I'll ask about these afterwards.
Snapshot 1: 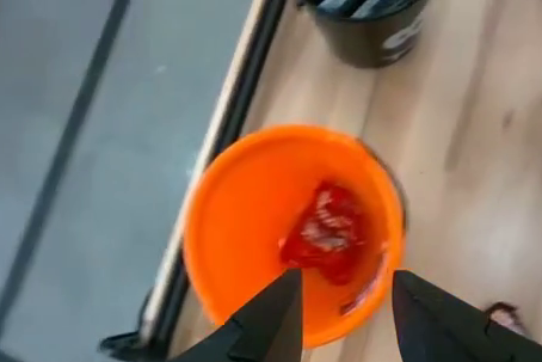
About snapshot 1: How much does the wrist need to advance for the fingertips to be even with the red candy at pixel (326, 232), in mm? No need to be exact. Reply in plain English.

Close to 260 millimeters.

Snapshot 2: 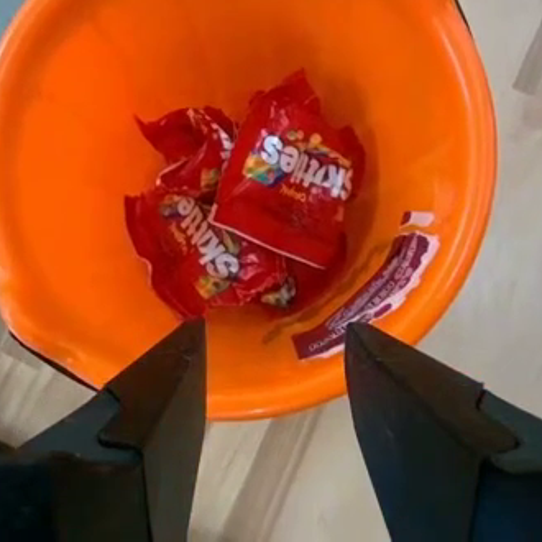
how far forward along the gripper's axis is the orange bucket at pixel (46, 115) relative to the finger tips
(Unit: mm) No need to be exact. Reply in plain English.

Close to 106 millimeters.

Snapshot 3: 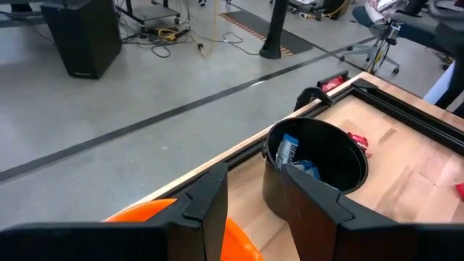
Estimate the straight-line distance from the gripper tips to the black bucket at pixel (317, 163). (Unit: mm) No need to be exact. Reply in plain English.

It measures 347 millimeters.

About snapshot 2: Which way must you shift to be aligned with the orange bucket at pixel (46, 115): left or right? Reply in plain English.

It's left for the orange bucket at pixel (46, 115).

